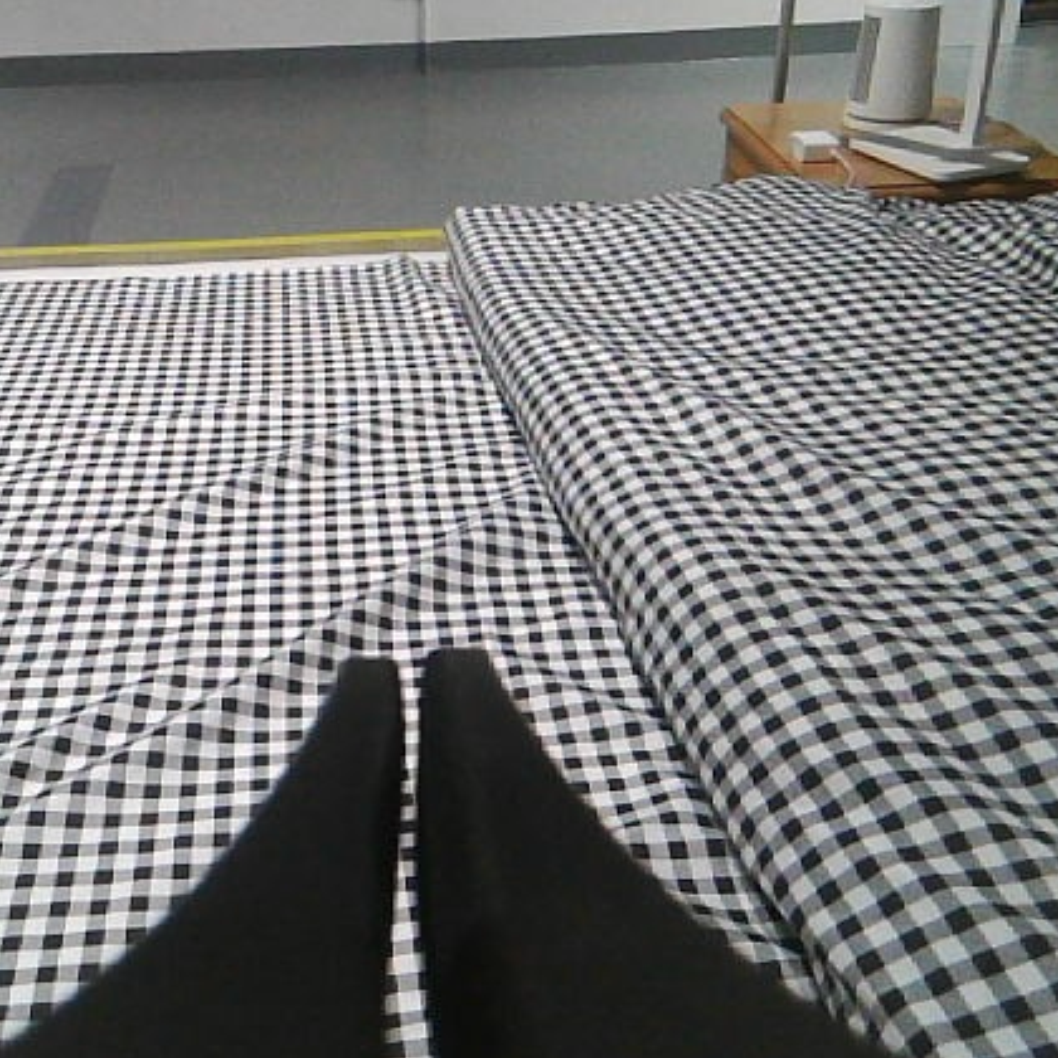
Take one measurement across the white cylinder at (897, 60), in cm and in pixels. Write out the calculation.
True span ≈ 11.4 cm
Opposite edges: (858, 55), (935, 65)
Apparent span = √((935 - 858)² + (65 - 55)²) = 78 px
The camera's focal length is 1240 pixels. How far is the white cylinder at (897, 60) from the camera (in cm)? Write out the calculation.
Depth = focal length · true span / apparent span = 1240 · 11.4 / 78 = 181.2 cm
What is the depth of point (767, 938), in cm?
61.3
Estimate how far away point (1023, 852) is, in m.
0.563
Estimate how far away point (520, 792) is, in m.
0.089
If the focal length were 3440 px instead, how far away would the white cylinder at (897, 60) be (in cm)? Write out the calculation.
Depth = focal length · true span / apparent span = 3440 · 11.4 / 78 = 502.8 cm
